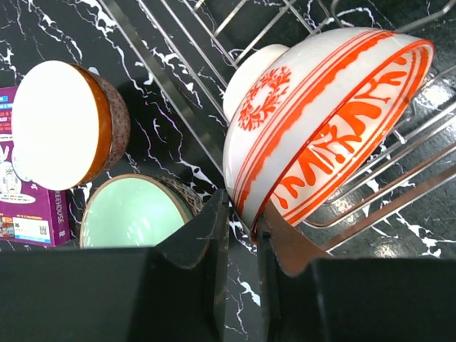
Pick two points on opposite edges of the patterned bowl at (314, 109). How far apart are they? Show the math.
True size ≈ 8.3 cm
Edge pixels: (227, 190), (384, 30)
Size in pixels = √((384 - 227)² + (190 - 30)²) = 224 px
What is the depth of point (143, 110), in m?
0.335
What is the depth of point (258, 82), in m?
0.133
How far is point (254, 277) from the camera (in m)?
0.306
